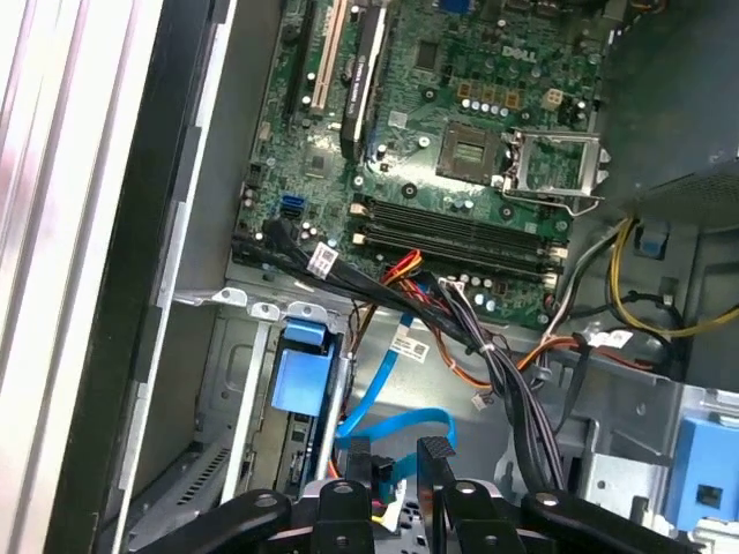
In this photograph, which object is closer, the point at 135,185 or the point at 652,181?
the point at 135,185

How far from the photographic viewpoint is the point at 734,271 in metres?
0.323

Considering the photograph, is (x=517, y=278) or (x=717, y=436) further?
(x=517, y=278)

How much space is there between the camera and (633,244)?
35.8 centimetres

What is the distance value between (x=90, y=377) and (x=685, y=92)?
0.333m

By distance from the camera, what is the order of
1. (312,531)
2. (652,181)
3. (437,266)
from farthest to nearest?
(437,266)
(652,181)
(312,531)

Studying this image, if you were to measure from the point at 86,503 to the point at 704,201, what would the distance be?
1.166 ft

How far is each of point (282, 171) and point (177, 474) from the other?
0.219 metres

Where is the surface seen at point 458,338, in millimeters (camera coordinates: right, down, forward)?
(58, 36, 290)

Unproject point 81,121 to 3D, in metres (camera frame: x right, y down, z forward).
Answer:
(-0.224, -0.126, 0.357)

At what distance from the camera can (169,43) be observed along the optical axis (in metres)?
0.182

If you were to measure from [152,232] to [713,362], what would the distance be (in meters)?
0.362

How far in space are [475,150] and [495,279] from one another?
9.9 cm

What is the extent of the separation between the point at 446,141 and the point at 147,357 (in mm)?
257

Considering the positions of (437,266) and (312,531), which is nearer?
(312,531)

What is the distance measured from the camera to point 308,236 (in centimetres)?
33.8

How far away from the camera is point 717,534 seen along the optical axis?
7.76 inches

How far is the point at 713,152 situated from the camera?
0.737ft

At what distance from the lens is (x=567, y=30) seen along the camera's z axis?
34.9 cm

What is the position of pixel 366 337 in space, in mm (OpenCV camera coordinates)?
(0, 43, 355)

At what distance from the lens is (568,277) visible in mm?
353

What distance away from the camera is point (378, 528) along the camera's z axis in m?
0.214

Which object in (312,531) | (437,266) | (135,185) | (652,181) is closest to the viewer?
(312,531)
